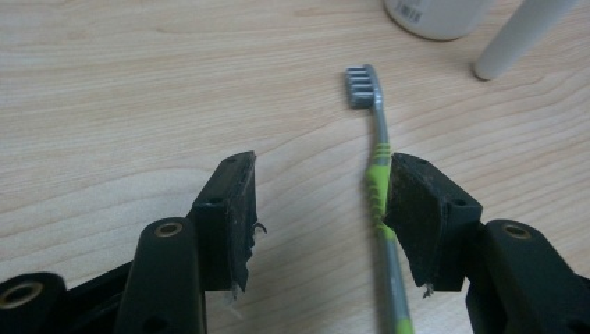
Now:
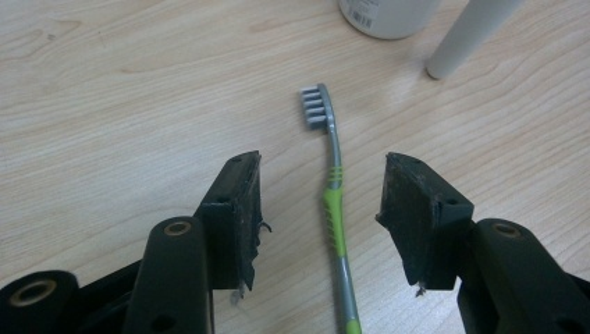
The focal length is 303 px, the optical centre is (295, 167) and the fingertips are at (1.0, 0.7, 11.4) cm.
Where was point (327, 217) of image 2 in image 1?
[373, 196]
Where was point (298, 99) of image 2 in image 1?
[341, 79]
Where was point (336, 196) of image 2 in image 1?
[383, 173]
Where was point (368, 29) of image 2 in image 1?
[415, 25]
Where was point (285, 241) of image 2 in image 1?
[319, 220]
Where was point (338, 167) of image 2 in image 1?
[386, 144]
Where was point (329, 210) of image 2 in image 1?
[375, 187]
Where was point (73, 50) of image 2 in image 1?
[109, 5]
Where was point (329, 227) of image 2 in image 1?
[375, 206]
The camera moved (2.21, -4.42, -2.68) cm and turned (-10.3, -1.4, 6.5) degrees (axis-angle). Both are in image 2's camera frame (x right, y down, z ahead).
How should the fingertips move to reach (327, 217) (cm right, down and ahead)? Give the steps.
Match in image 1: (373, 196)
Lens distortion: small
Without the rotation = (373, 196) rotated by (10.3, 1.4, -6.5) degrees = (381, 132)
Disparity in y = 132 - 217 = -85 px
Pixels from centre = 132 - 167 = -35 px
Depth = (focal length · move down - pixels from centre · move ahead) / disparity = (303 · (-4.42) - (-35) · (-2.68)) / (-85) = (-1339.26 - 93.8) / (-85) = -1433.06 / (-85) = 16.9 cm
Right of the camera = (x - centre x) · depth / focal length = (327 - 295) · 16.9 / 303 = 1.8 cm
Down from the camera = (y - centre y) · depth / focal length = (217 - 167) · 16.9 / 303 = 2.8 cm
From the fingertips = (right, down, depth) - fingertips = (1.8, 2.8, 16.9) - (1.0, 0.7, 11.4) = (0.8, 2.1, 5.5) cm
If I closed now, would that point be between the fingertips? no
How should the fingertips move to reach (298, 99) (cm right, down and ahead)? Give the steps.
Match in image 1: (341, 79)
Lens distortion: small
Without the rotation = (341, 79) rotated by (10.3, 1.4, -6.5) degrees = (338, 10)
Disparity in y = 10 - 99 = -89 px
Pixels from centre = 10 - 167 = -157 px
Depth = (focal length · move down - pixels from centre · move ahead) / disparity = (303 · (-4.42) - (-157) · (-2.68)) / (-89) = (-1339.26 - 420.76) / (-89) = -1760.02 / (-89) = 19.8 cm
Right of the camera = (x - centre x) · depth / focal length = (298 - 295) · 19.8 / 303 = 0.2 cm
Down from the camera = (y - centre y) · depth / focal length = (99 - 167) · 19.8 / 303 = -4.4 cm
From the fingertips = (right, down, depth) - fingertips = (0.2, -4.4, 19.8) - (1.0, 0.7, 11.4) = (-0.8, -5.1, 8.4) cm
If I closed now, would that point be between the fingertips? no
